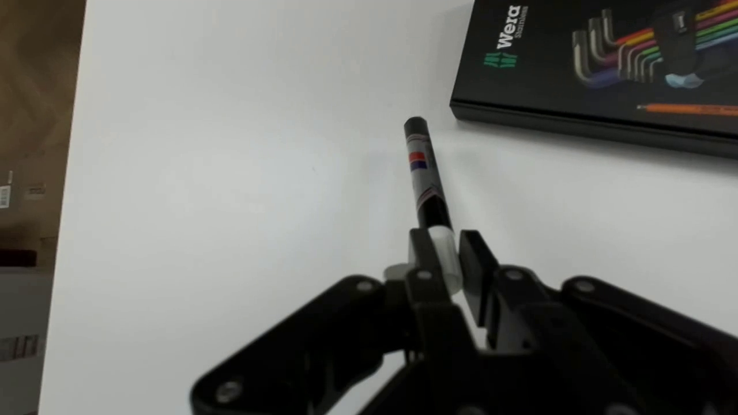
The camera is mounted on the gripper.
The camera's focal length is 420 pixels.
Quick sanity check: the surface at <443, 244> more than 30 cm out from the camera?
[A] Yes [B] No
B
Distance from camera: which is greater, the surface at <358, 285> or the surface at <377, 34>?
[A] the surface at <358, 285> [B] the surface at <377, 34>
B
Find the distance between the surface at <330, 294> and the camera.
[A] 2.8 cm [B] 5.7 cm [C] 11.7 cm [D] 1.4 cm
C
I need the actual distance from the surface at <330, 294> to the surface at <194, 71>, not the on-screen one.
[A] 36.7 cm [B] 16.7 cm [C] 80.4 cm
A
